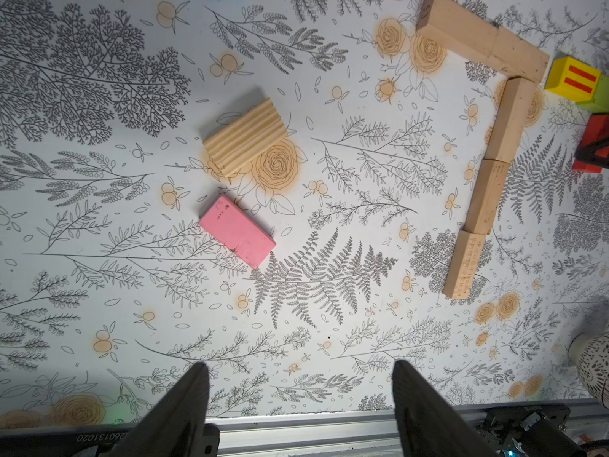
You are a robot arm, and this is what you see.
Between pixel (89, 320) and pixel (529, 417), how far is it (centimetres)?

Around 62.3 centimetres

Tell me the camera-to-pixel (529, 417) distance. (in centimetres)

Around 42.7 centimetres

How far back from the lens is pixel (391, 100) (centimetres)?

Around 23.7 centimetres

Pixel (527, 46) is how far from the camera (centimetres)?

Around 25.1 centimetres

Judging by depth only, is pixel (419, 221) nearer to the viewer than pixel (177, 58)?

No

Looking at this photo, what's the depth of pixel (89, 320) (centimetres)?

Around 20.4 centimetres

